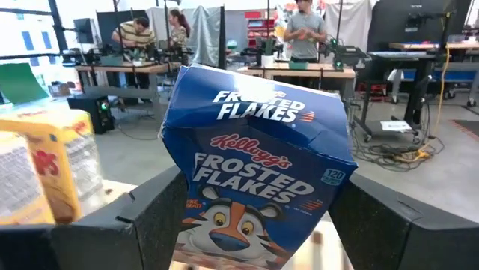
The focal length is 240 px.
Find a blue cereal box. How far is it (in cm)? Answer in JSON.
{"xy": [255, 130], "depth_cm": 7.9}
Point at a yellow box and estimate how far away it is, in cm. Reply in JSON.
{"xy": [57, 130], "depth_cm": 22.4}
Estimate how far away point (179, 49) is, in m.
3.345
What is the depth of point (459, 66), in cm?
345.0
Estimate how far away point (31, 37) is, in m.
3.690
